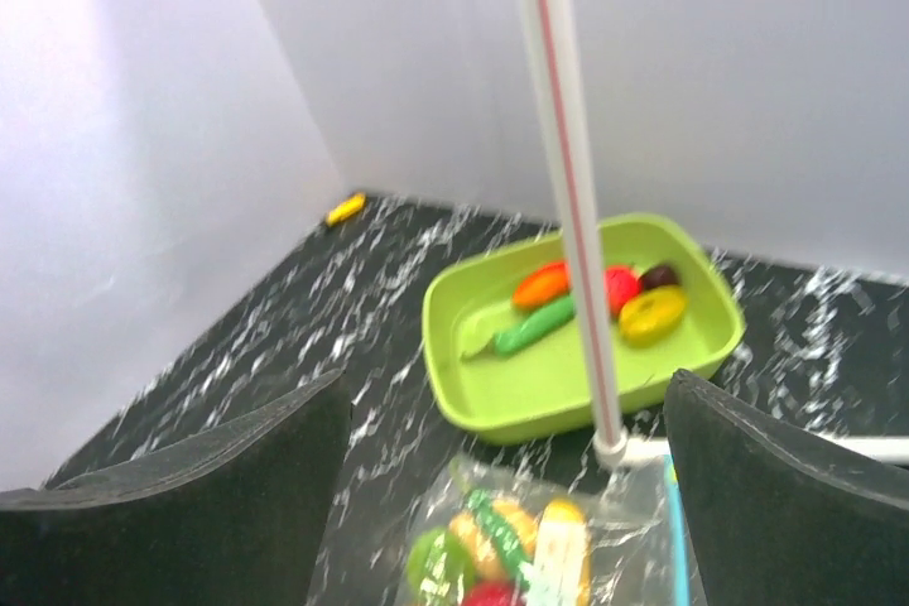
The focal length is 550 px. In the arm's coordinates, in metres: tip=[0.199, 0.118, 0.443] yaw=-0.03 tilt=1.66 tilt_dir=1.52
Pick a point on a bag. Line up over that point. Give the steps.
Bag: at (532, 537)
Spot straight below the gripper: below the image
Offset right in the image ≈ -0.049 m
Offset up in the image ≈ 0.103 m
Image right, in the arm's axes = (cos(yaw), sin(yaw)) = (cos(-0.03), sin(-0.03)) = (1.000, -0.030)
Image up, in the arm's axes = (-sin(yaw), cos(yaw)) = (0.030, 1.000)
Move = offset right * image right + offset up * image up = -0.049 * (1.000, -0.030) + 0.103 * (0.030, 1.000) = (-0.046, 0.104) m
Target = tip + move = (0.199, 0.118) + (-0.046, 0.104) = (0.153, 0.222) m
Distance to move = sqrt((-0.046)^2 + 0.104^2) = 0.114 m
Already lined up (within 0.02 m)? 0.114 >= 0.02, so no
